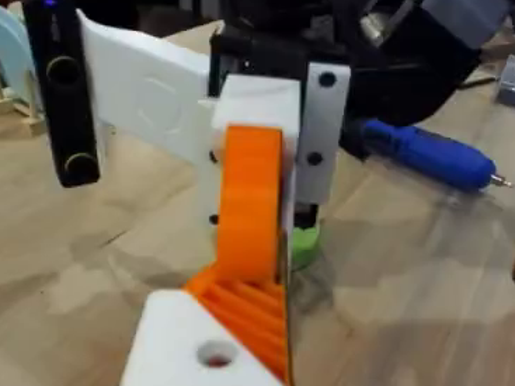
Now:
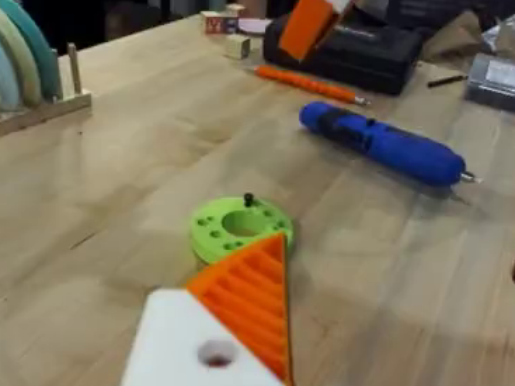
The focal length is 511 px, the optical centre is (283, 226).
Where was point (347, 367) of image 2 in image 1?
[371, 367]
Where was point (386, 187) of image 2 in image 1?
[414, 189]
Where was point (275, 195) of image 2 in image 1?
hidden
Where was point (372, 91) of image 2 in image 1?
hidden
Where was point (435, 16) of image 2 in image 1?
hidden
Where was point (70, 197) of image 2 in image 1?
[103, 195]
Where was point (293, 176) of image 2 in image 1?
hidden
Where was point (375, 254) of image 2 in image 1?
[401, 256]
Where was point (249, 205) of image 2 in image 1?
hidden
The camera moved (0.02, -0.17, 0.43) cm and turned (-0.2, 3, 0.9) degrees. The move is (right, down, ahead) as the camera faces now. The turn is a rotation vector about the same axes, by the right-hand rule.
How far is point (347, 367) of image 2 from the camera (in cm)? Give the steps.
Same point in image 1: (371, 367)
Lens distortion: small
Corrected for the turn = (371, 367) rotated by (0.2, -3, -0.9) degrees = (346, 363)
Parallax in y = 363 - 367 = -4 px, too small to triangulate
Depth by eye ~ 35.4 cm
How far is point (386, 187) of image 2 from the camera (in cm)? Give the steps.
Same point in image 1: (414, 189)
Lens distortion: small
Corrected for the turn = (414, 189) rotated by (0.2, -3, -0.9) degrees = (385, 186)
Parallax in x = 385 - 386 = -1 px, too small to triangulate
Depth by eye ~ 55.7 cm
